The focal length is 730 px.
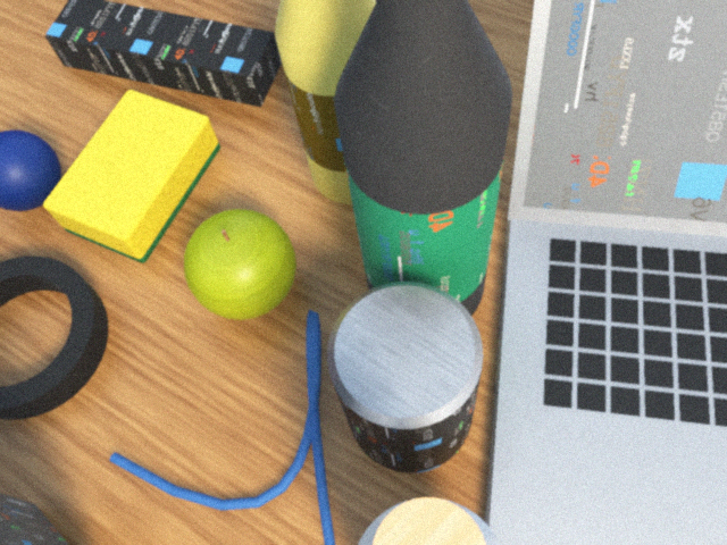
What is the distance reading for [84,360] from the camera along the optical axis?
453 mm

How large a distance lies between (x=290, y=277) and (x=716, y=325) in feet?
0.85

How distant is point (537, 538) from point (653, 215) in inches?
8.38

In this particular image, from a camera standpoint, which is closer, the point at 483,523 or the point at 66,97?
the point at 483,523

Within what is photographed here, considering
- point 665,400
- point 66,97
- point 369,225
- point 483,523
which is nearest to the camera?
point 483,523

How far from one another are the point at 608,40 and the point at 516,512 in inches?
10.62

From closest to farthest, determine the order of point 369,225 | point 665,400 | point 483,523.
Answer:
point 483,523, point 369,225, point 665,400

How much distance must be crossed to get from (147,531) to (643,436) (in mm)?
290

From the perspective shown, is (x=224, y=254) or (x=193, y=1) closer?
(x=224, y=254)

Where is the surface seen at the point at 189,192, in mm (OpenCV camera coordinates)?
(-125, -57, 520)

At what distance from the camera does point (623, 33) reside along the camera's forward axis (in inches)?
16.14

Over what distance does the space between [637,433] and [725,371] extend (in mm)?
65

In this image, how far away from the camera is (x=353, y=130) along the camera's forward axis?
30.0cm

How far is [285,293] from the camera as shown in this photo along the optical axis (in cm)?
45.2

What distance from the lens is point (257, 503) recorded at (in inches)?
16.45

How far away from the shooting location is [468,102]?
28.1 cm

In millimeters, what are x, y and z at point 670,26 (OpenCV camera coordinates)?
(171, -137, 404)

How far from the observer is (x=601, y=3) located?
40.4 centimetres

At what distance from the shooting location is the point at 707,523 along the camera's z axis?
15.25 inches

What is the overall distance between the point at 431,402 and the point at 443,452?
75 millimetres

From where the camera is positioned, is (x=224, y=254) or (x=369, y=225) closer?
(x=369, y=225)

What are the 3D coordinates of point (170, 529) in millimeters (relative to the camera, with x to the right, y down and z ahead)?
(-111, 149, 421)

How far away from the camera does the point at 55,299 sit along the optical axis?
0.49 meters
